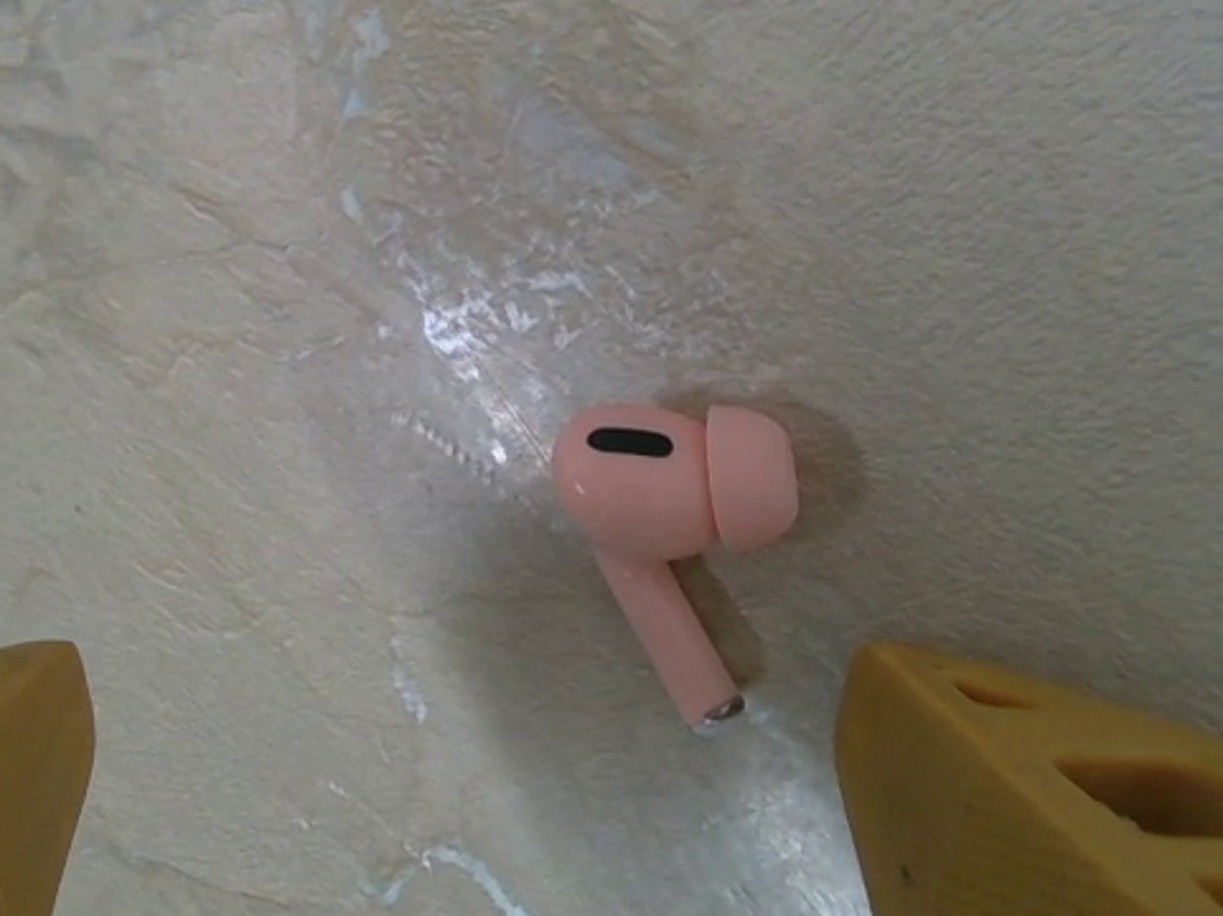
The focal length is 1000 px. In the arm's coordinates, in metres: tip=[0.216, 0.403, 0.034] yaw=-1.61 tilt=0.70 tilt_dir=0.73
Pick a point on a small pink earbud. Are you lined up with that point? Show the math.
Small pink earbud: at (657, 484)
Spot straight below the gripper: (566, 654)
Offset right in the picture ≈ 0.016 m
Offset up in the picture ≈ 0.021 m
Picture right, in the arm's axes = (cos(yaw), sin(yaw)) = (cos(-1.61), sin(-1.61)) = (-0.039, -0.999)
Picture up, in the arm's axes = (-sin(yaw), cos(yaw)) = (0.999, -0.039)
Move = offset right × picture right + offset up × picture up = 0.016 × (-0.039, -0.999) + 0.021 × (0.999, -0.039) = (0.020, -0.017) m
Goal = tip + move = (0.216, 0.403) + (0.020, -0.017) = (0.236, 0.386) m
Length of the move = √(0.020² + (-0.017)²) = 0.026 m
Lined up (within 0.02 m)? 0.026 ≥ 0.02, so no
